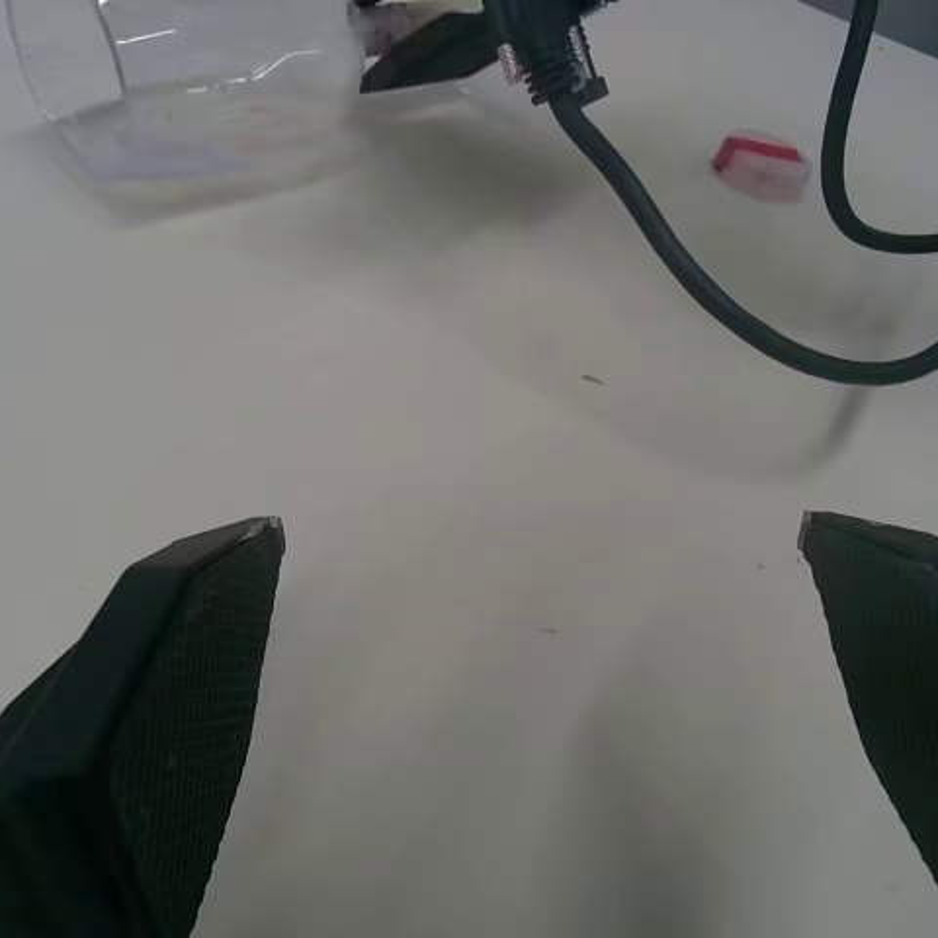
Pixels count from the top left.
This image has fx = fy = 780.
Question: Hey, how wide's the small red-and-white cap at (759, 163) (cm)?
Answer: 3.9 cm

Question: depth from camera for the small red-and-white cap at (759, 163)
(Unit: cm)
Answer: 30.2 cm

